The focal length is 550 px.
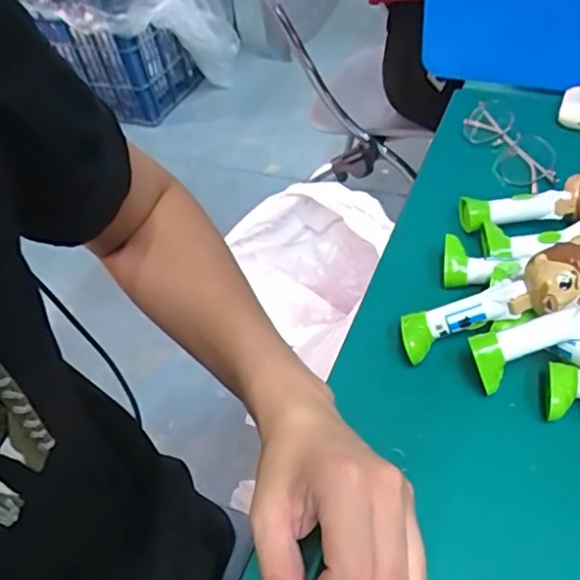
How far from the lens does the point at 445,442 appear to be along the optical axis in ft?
1.021

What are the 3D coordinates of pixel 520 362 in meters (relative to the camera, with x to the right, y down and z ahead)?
(0.145, 0.045, 0.326)

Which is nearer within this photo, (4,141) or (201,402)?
(4,141)

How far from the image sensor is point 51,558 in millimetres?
244

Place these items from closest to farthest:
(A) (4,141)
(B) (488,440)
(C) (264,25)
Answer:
1. (A) (4,141)
2. (B) (488,440)
3. (C) (264,25)

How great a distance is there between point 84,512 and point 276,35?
2644 mm

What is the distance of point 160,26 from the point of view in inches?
92.18

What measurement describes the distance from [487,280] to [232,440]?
38.78 inches

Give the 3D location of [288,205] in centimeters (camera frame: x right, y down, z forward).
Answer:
(0.6, -13.0, 94.1)

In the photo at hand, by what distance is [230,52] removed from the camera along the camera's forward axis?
8.503 ft

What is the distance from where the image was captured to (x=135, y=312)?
138.4cm

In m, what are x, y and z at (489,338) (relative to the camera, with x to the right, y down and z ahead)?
(0.117, 0.029, 0.308)

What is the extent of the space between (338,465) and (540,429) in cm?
15.6

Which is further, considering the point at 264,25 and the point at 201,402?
the point at 264,25

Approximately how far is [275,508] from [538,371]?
19.0cm

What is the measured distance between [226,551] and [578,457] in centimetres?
25.3

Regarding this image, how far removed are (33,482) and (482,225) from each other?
32.8 cm

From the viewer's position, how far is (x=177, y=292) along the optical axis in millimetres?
350

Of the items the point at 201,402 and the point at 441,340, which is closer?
the point at 441,340

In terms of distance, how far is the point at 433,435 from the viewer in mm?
315

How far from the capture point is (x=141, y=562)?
1.041ft

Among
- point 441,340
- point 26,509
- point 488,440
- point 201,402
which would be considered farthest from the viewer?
point 201,402

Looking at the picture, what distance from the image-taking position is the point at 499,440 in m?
0.305
